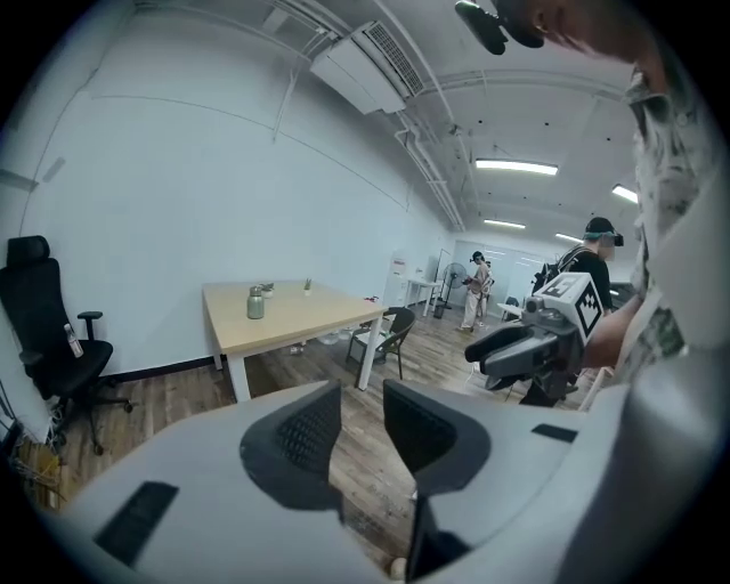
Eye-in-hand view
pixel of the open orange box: can't see any open orange box
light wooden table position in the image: (309, 316)
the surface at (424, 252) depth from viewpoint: 4.5m
